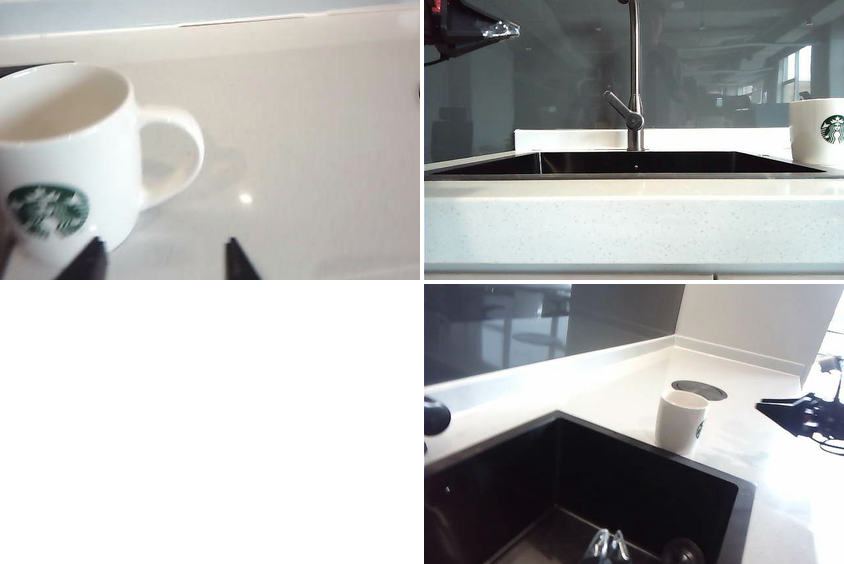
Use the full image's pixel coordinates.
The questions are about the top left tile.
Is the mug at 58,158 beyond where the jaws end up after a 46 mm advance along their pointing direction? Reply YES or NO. YES.
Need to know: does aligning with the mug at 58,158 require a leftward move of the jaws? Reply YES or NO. YES.
